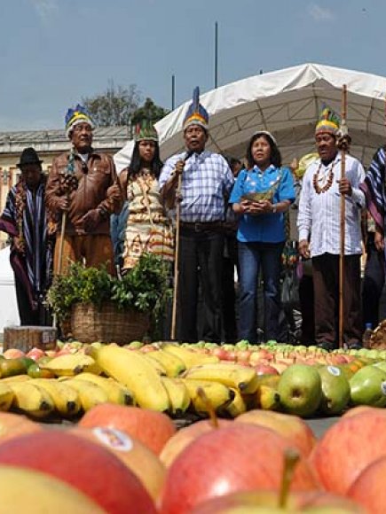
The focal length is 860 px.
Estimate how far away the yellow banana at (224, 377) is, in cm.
352.7
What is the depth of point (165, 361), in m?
4.18
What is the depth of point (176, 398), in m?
3.26
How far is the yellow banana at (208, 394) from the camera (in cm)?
326.6
